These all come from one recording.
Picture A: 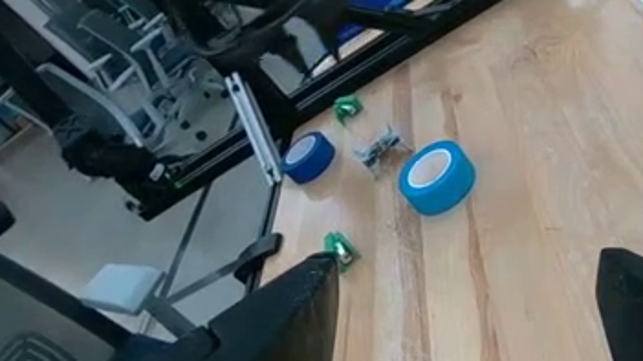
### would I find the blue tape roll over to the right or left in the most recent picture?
Right.

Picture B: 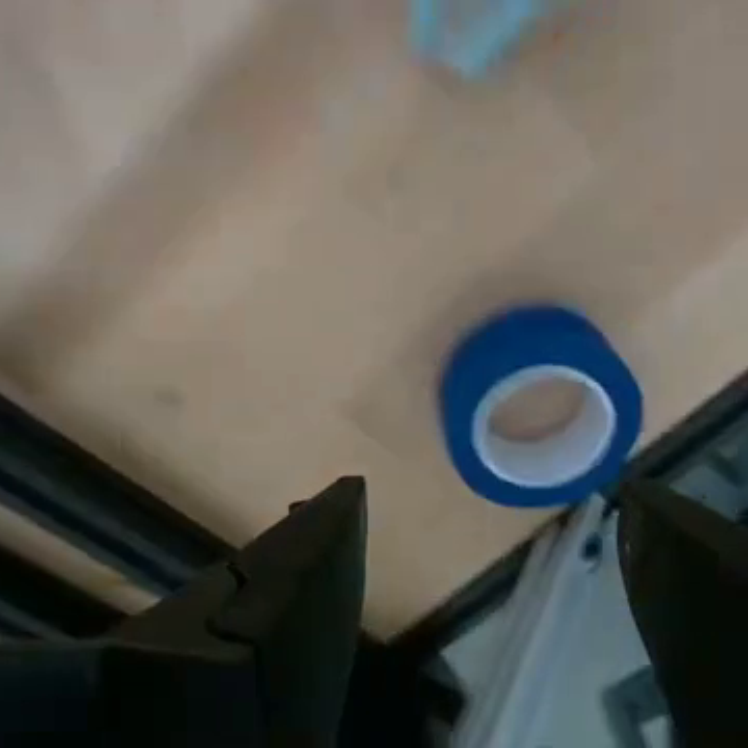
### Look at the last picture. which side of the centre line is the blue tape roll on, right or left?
Right.

